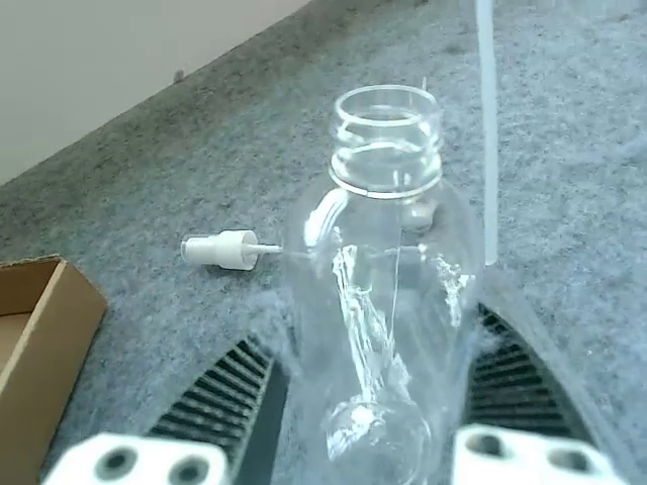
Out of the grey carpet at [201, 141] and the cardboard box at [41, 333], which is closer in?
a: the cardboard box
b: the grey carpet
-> a
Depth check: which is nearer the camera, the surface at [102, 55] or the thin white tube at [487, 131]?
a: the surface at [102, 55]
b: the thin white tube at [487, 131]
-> b
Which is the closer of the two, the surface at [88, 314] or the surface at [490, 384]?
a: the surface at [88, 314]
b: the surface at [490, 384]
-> b
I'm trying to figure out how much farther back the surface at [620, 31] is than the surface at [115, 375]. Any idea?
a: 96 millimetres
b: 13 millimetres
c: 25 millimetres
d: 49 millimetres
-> a
